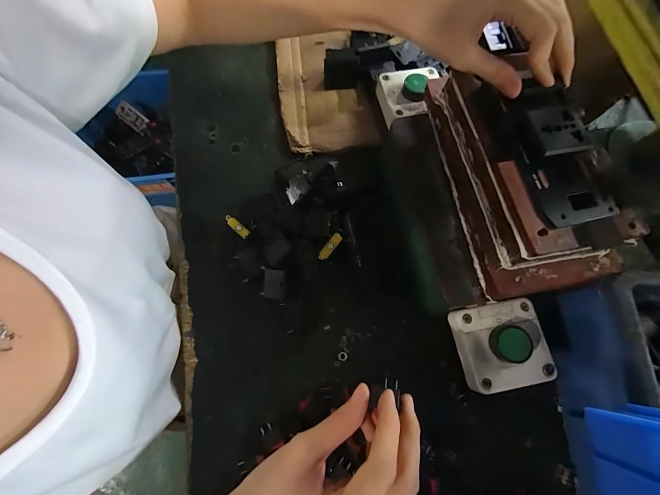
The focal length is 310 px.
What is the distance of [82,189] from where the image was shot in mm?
190

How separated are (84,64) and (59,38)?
2.1 cm

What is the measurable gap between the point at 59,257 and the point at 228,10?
0.25 meters

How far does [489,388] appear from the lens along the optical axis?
245mm

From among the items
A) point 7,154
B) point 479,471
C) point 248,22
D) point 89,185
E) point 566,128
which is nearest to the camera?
point 7,154

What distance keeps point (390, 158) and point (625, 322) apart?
22.9cm

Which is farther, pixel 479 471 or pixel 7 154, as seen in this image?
pixel 479 471

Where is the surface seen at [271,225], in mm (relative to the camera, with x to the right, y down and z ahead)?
(-62, -24, 327)

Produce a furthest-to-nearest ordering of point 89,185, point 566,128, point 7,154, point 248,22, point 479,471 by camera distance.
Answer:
1. point 248,22
2. point 479,471
3. point 566,128
4. point 89,185
5. point 7,154

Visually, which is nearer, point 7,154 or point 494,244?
point 7,154

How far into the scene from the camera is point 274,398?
28.5 cm

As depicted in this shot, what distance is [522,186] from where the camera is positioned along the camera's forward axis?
23.0cm

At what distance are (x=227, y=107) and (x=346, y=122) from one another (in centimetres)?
15.8

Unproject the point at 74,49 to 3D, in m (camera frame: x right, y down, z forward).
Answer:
(-0.168, -0.130, 0.202)

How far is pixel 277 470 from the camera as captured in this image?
7.50 inches

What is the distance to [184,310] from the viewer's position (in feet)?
1.03

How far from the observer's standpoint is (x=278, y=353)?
29.7 centimetres

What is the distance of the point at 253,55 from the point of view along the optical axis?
416 millimetres

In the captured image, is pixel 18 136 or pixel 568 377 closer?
pixel 18 136

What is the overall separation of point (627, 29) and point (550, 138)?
0.09m

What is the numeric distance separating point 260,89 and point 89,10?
0.22 m

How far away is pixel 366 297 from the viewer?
1.039 ft

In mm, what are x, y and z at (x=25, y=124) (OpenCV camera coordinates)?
(-164, -66, 165)
